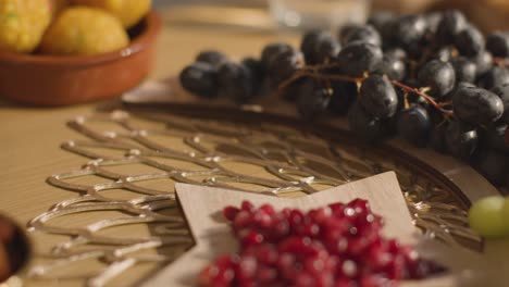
Q: Please give distance of the black grape at pixel (x=476, y=105) from the grape stem at pixel (x=358, y=79). (Unit: mm) Just the number.
A: 64
Q: What's the camera depth reading for the yellow fruit in bowl at pixel (x=84, y=33)? (Unit: mm) Just the number.
A: 569
Q: Checking: how far is the black grape at pixel (x=476, y=105) from my camera right now? (Unit: mm) Just the number.
A: 488
Q: Estimate depth: the grape stem at pixel (x=358, y=79). (Unit: mm) Just the number.
A: 528
Q: Estimate the camera's range to the spot at (x=311, y=100). (Unit: mm) Just the number.
A: 543
Q: What's the spatial distance between the spot at (x=112, y=62) and the yellow fruit in bowl at pixel (x=84, y=33)? (Unit: mm) Just the number.
A: 22
Q: Determine whether the spot at (x=25, y=177) is located at a distance greater than 700mm from the camera. True or false?
A: False
Q: So how far is the spot at (x=311, y=100) from the spot at (x=224, y=136)? (Unit: mm) Just the number.
A: 48
